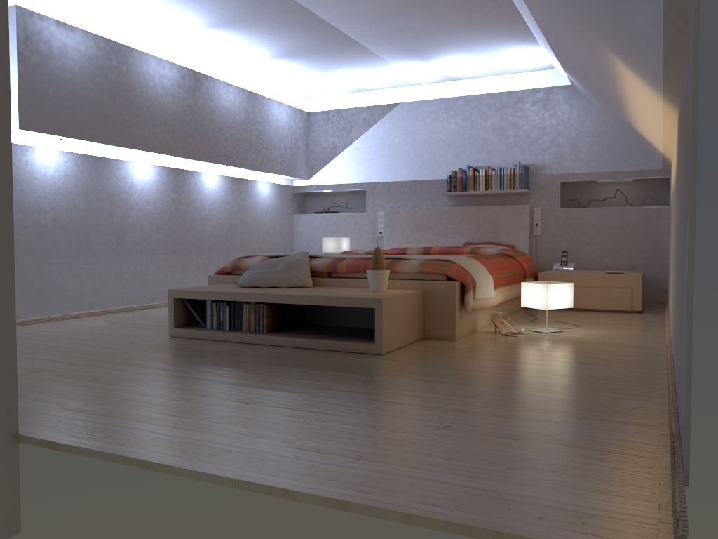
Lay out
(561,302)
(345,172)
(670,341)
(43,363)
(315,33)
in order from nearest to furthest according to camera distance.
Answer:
(43,363) < (670,341) < (561,302) < (315,33) < (345,172)

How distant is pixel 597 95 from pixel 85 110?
4139 millimetres

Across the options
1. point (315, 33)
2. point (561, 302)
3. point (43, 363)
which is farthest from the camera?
point (315, 33)

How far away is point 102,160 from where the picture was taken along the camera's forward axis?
5.15m

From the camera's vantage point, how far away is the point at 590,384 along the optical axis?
104 inches

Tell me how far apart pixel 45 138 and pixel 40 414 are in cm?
309

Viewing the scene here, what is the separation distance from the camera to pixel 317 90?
731 centimetres

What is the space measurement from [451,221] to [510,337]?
10.0 ft

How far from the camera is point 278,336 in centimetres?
363

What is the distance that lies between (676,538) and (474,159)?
19.3 ft

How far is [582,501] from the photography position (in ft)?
4.76

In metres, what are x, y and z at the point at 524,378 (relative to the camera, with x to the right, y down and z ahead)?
(0.74, 0.48, 2.76)

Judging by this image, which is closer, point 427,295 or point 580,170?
point 427,295

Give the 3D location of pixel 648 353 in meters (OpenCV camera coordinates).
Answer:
(1.57, 0.46, 3.38)

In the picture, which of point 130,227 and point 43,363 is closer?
point 43,363

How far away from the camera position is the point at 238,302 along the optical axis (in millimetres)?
3859

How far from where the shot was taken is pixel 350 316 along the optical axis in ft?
13.2

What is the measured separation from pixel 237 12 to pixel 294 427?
3.81 meters

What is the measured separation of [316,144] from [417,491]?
6510 mm

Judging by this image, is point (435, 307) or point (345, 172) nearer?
point (435, 307)

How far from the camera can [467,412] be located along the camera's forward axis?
2.22 m

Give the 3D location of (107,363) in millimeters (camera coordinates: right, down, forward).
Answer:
(-1254, 470, 3102)

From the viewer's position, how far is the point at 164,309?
5563mm
